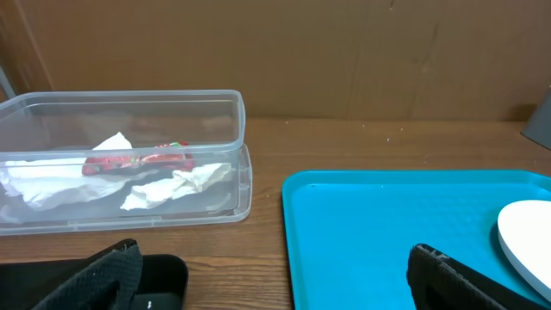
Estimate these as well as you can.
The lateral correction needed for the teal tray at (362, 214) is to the right.
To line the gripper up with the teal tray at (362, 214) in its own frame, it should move 10.8 cm to the right and 15.0 cm down.
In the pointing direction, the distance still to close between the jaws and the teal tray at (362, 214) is 21.3 cm.
